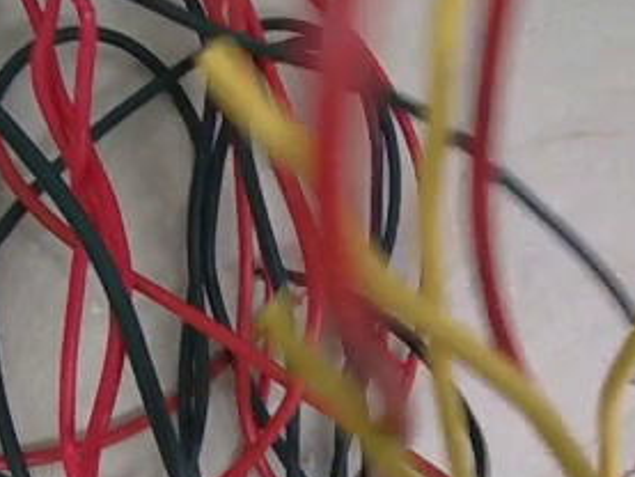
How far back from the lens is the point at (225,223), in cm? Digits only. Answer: 21.6
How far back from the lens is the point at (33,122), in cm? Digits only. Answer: 19.8
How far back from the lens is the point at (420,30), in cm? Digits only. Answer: 25.2
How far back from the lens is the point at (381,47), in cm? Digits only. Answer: 24.5
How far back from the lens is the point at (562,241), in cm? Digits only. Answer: 26.9
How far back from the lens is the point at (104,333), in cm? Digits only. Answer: 20.0
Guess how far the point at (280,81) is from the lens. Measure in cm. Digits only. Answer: 21.8
